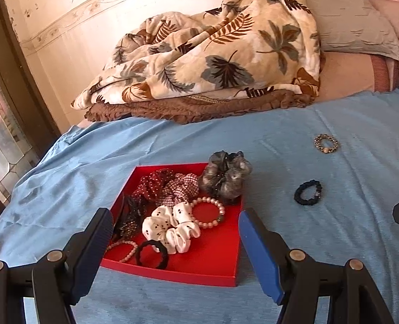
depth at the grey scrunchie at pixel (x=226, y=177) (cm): 34.7
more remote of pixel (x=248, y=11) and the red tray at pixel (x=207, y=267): pixel (x=248, y=11)
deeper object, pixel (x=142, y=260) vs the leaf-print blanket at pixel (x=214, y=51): leaf-print blanket at pixel (x=214, y=51)
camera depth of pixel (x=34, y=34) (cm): 83.1
